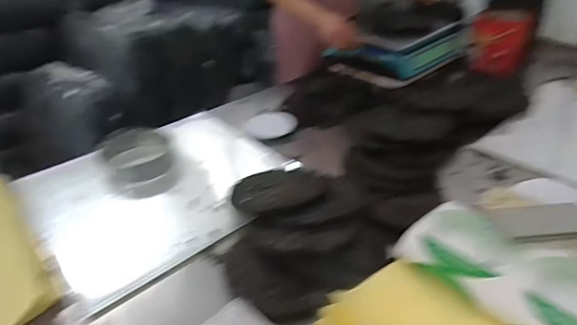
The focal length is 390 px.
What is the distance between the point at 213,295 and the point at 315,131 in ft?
1.698

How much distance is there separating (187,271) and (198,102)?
1532 mm

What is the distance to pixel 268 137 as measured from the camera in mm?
1061

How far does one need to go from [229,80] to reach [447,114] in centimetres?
151.1

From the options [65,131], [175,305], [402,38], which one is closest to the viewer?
[175,305]

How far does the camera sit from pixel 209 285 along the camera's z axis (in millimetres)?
693

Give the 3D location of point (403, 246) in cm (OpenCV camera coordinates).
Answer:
(19.5, 14.1, 65.7)

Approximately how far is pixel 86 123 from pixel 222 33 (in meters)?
0.839

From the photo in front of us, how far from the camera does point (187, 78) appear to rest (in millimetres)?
2049

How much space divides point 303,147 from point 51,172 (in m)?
0.585

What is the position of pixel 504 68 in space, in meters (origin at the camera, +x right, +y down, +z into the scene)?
(0.831, -0.360, 1.496)

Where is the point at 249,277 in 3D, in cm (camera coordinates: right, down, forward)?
(-6.6, 19.4, 65.8)

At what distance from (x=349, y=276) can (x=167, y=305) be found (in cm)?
31.1

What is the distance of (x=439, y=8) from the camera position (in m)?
1.621

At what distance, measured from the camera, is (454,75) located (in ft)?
4.788

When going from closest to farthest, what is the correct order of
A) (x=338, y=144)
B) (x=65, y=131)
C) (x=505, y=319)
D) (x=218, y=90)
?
1. (x=505, y=319)
2. (x=338, y=144)
3. (x=65, y=131)
4. (x=218, y=90)

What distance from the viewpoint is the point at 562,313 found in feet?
1.691

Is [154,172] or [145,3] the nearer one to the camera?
[154,172]

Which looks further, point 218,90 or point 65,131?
point 218,90

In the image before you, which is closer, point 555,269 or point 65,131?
point 555,269

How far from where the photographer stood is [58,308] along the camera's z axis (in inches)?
25.62

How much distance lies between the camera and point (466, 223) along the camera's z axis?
64.8 centimetres

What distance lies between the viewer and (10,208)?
33.95 inches
